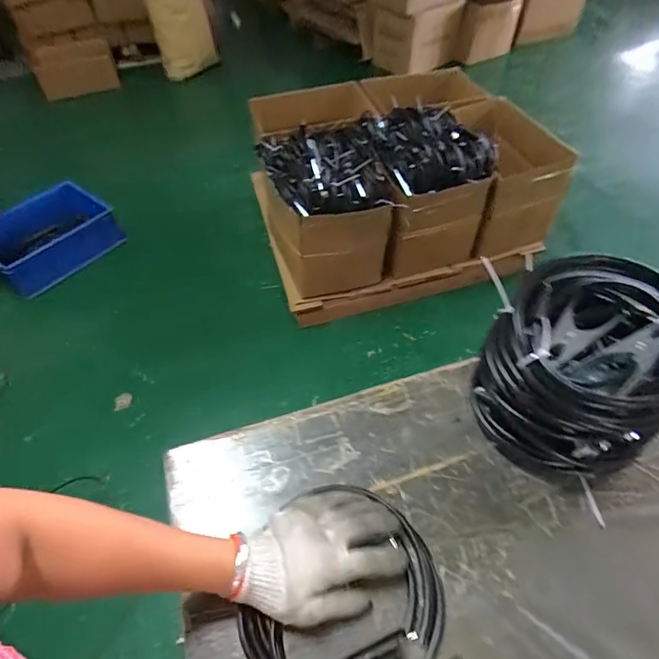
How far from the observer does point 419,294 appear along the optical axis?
5.335 ft

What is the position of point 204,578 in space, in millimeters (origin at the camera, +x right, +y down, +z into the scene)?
(-111, 221, 393)

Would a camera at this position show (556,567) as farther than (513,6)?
No

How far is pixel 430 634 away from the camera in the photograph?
1.386ft

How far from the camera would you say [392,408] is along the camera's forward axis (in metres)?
0.588

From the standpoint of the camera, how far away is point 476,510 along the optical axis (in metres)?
0.506

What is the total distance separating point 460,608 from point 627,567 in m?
0.190

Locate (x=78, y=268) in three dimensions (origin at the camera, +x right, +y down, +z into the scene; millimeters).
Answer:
(-1076, -261, 1897)

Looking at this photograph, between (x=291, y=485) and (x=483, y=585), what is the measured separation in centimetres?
23.0

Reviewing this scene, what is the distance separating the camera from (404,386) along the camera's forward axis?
60.6cm

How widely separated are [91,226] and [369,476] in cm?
185.6

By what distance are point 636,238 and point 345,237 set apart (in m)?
1.308

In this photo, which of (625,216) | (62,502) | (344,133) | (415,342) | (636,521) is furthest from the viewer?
(625,216)

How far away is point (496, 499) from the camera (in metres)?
0.513

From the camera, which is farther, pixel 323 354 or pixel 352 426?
pixel 323 354

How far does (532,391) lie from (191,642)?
0.424 m

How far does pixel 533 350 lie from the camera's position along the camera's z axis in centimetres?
43.4

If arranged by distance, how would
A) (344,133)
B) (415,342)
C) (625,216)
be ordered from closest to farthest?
(344,133)
(415,342)
(625,216)

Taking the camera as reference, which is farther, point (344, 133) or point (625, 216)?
point (625, 216)

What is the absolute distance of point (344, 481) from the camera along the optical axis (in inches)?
20.89

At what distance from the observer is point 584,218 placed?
1.845 meters

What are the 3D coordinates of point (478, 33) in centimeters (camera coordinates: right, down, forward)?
(66.7, -132.6, 197.9)

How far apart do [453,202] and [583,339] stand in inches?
37.52
